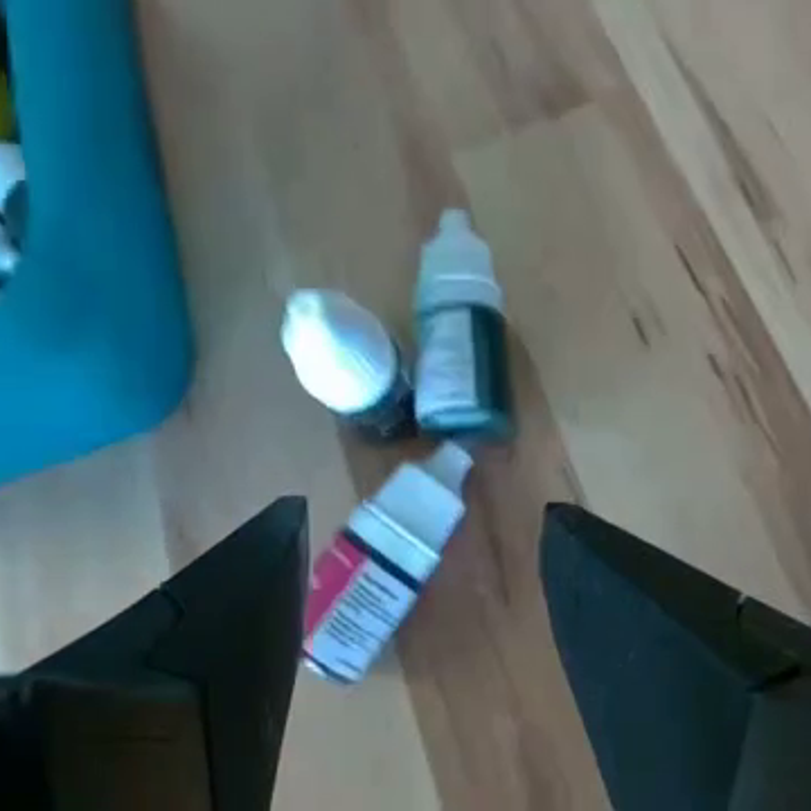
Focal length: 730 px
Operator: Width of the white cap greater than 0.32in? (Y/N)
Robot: Y
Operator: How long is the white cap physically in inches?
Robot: 1.0
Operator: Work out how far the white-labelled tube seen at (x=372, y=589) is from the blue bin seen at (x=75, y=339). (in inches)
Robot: 2.8
